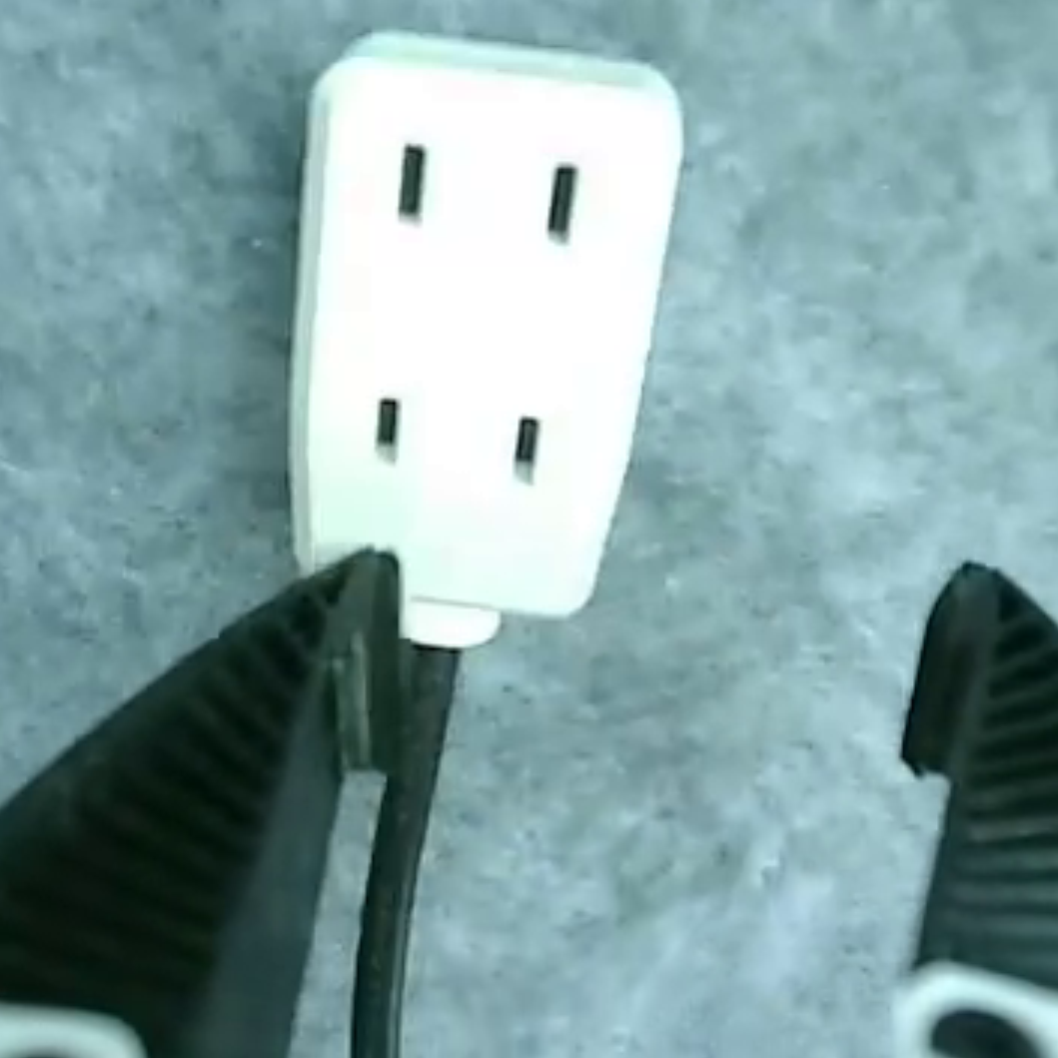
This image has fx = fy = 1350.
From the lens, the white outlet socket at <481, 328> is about 113 mm away.
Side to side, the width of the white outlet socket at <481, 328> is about 30 mm.
